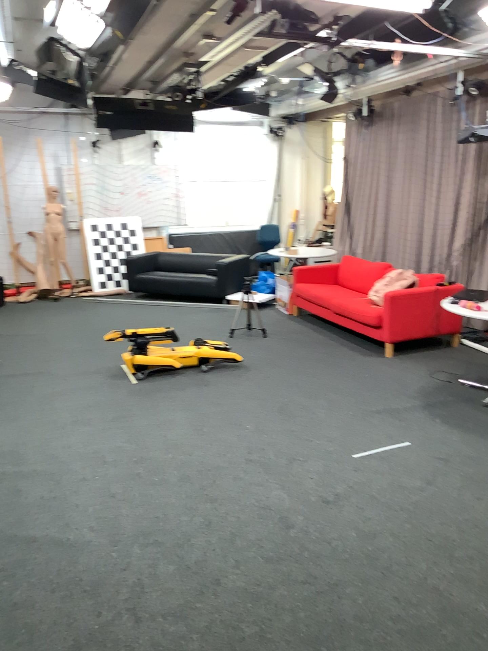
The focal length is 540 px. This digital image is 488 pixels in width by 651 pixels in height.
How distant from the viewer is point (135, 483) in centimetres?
306

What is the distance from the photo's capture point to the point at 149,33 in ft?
14.6

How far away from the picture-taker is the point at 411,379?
467 cm

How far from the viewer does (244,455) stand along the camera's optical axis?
3.38 meters

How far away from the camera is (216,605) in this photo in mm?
2158

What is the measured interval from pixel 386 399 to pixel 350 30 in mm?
2827

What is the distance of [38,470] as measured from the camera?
3.21m

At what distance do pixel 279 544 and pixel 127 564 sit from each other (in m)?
0.70

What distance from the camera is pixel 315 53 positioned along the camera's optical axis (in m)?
4.82

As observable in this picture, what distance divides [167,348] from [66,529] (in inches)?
95.6

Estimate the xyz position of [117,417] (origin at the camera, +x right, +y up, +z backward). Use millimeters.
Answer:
(-923, -722, -3955)

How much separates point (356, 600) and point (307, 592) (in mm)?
194

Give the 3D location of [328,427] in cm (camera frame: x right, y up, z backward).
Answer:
(59, -76, -377)

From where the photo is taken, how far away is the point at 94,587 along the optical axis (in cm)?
226

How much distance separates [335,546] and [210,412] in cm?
172

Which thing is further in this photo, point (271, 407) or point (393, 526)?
point (271, 407)

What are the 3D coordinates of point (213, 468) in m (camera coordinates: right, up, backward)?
(-0.18, -0.89, -3.22)

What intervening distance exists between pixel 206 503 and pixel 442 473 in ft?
4.54

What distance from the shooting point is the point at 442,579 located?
2289 millimetres
